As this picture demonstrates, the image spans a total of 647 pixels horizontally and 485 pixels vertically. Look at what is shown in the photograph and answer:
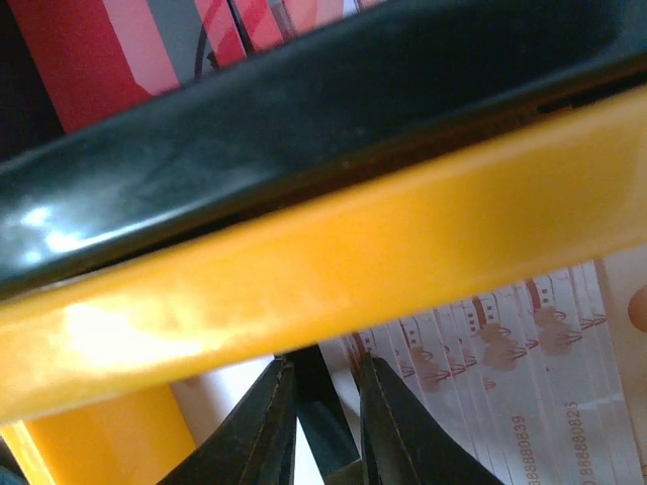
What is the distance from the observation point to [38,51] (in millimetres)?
97

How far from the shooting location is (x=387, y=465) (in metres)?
0.07

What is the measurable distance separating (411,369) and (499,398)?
22mm

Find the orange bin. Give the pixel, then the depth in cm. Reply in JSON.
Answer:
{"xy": [303, 292], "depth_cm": 2.9}

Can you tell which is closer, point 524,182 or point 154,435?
point 524,182

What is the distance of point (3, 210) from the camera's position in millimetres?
31

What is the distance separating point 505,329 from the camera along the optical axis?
89mm

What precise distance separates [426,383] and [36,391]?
0.265 ft

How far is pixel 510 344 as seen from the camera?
9.0 centimetres

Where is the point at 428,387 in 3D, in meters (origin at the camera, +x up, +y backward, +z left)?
(-0.034, -0.094, -0.025)

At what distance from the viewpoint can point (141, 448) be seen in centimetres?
9.4

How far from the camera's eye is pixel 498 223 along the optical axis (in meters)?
0.03

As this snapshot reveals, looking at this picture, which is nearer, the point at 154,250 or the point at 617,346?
the point at 154,250

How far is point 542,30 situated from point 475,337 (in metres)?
0.08

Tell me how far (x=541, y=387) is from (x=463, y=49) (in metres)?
0.09

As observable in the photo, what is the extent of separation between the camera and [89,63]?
95mm

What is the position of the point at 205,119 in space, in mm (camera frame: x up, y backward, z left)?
(9, -29, 9)

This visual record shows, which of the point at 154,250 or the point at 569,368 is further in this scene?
the point at 569,368
